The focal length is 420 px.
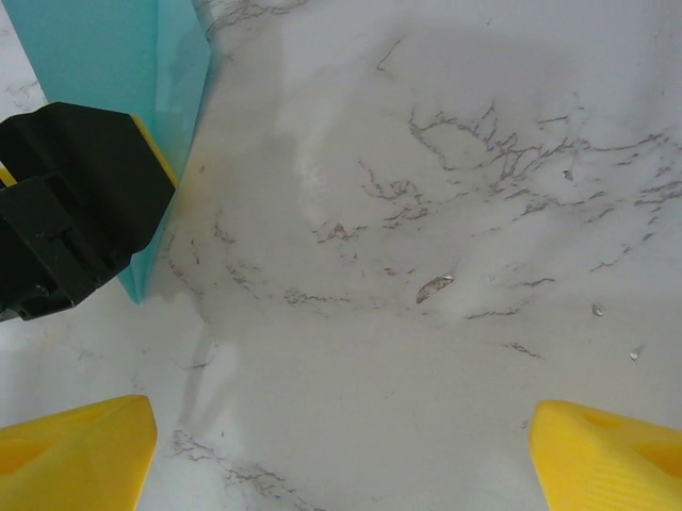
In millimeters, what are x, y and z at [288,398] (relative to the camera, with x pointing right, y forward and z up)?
(-21, 171, -57)

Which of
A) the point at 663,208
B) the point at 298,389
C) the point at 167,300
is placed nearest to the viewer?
the point at 663,208

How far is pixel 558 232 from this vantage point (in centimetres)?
12.7

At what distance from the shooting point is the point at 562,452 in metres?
0.081

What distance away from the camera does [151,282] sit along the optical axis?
0.218 m

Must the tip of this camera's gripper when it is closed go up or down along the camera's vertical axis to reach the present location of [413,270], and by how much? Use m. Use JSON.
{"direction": "up", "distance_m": 0.032}

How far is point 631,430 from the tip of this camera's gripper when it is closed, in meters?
0.055

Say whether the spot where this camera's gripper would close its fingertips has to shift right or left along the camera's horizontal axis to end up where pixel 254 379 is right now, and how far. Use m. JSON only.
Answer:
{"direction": "left", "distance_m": 0.038}

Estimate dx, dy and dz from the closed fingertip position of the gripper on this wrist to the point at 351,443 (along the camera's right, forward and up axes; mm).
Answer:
(3, 63, -33)

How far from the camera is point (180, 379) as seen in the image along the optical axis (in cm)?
20.3

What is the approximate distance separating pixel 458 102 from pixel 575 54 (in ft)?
0.120

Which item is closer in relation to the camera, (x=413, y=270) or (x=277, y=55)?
(x=413, y=270)

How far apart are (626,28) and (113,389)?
0.892ft

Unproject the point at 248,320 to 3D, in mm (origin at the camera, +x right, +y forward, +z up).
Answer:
(-40, 184, -27)

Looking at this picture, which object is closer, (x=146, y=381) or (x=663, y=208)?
(x=663, y=208)

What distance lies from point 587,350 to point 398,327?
0.194 feet

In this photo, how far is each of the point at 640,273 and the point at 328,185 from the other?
108 mm

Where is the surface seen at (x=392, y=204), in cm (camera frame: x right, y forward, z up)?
(1.9, 15.4, 2.0)

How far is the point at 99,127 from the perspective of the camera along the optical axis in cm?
16.2

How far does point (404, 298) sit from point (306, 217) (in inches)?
2.09

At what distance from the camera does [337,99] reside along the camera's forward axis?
0.168 meters

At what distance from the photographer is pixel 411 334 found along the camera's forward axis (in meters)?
0.147

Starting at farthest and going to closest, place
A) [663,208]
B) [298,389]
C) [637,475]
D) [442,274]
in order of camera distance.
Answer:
[298,389] > [442,274] > [663,208] > [637,475]

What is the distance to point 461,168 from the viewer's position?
0.466ft

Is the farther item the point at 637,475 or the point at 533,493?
the point at 533,493

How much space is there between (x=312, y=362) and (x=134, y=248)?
0.086 m

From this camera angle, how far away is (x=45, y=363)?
264 millimetres
